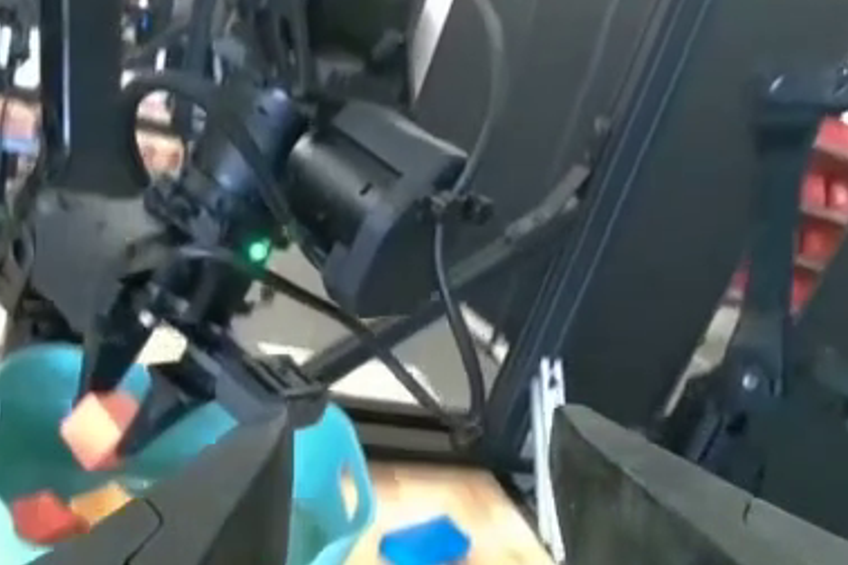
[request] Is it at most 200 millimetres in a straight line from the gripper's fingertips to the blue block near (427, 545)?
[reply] no
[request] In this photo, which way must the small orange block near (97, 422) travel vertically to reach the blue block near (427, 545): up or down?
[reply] down
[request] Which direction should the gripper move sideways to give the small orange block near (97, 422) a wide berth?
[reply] right
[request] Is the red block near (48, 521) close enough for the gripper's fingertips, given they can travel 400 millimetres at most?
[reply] yes
